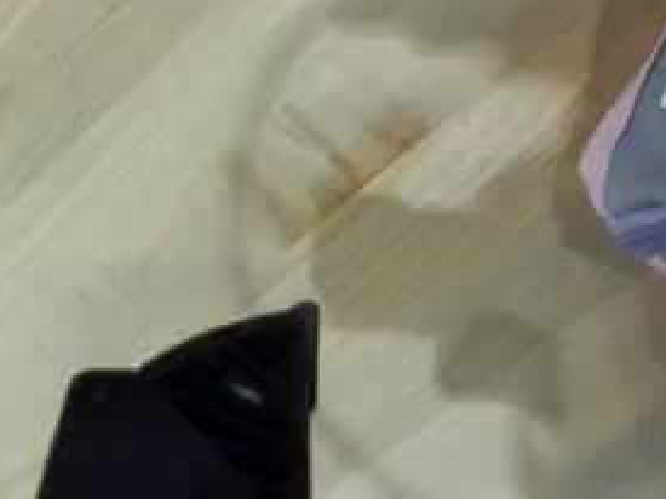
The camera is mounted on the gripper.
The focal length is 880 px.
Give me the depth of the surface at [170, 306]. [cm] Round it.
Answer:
approximately 37cm
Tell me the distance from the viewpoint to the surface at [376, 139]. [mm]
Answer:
approximately 346mm
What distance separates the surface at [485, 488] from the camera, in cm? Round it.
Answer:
approximately 36cm
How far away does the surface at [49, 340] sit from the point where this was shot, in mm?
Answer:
approximately 386mm
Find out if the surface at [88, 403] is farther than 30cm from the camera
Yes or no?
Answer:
no
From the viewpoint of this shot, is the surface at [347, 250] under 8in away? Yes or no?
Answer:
no
